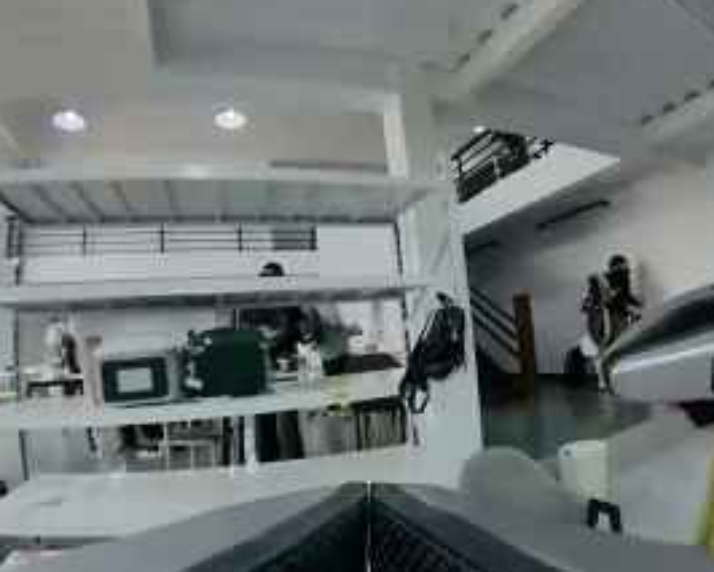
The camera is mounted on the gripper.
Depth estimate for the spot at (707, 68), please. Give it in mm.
2250 millimeters

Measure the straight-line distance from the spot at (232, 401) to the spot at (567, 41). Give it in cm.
275.6 centimeters

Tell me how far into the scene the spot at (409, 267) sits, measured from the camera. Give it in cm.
222.5 centimeters

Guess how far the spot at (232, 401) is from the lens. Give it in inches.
52.3 inches

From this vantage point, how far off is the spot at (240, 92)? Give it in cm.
213.0 centimeters

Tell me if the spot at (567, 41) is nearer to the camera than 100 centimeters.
no

